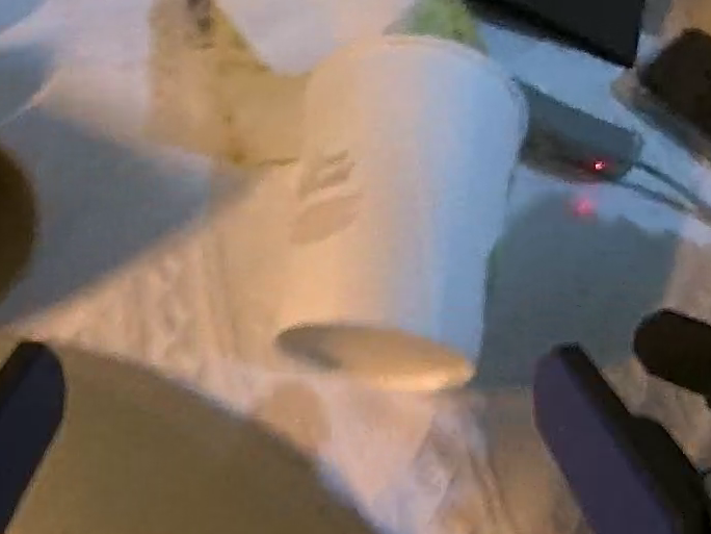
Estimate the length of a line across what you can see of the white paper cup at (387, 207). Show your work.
Actual size ≈ 5.4 cm
Opposite edges: (298, 188), (500, 231)
Size in the image = √((500 − 298)² + (231 − 188)²) = 207 px
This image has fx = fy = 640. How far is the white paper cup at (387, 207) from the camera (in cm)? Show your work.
Depth = focal length × actual size / size in the image = 640 × 5.4 / 207 = 16.7 cm
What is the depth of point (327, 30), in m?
0.202
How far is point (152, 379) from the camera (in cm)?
18.1
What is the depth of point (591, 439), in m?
0.087
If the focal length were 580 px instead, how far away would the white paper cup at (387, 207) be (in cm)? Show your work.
Depth = focal length × actual size / size in the image = 580 × 5.4 / 207 = 15.1 cm
